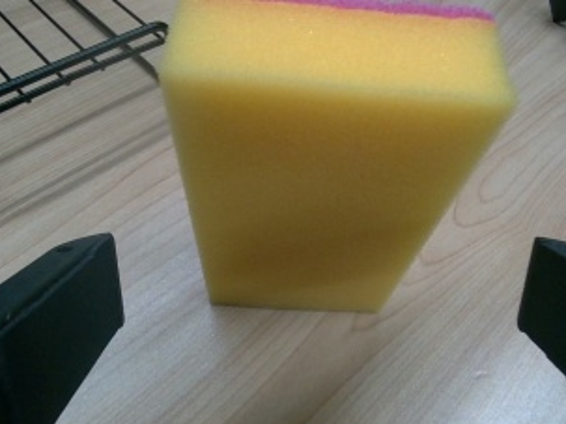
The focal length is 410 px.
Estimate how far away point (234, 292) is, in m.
0.153
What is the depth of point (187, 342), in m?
0.155
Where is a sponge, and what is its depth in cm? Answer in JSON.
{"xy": [340, 98], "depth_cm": 7.7}
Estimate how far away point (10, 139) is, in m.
0.204
